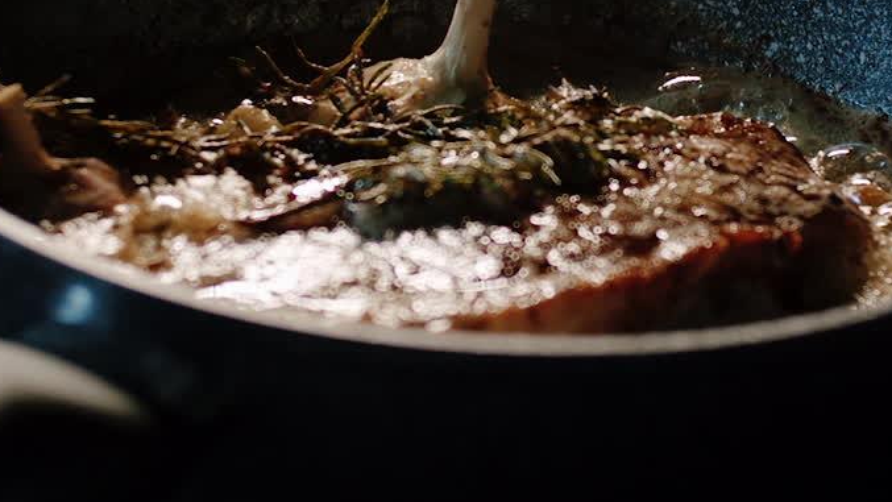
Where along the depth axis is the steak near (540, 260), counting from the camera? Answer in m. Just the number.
0.464
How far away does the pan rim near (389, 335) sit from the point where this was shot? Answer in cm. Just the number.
35.0
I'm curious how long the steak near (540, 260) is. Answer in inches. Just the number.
7.4
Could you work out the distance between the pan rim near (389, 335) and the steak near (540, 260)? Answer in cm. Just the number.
11.6
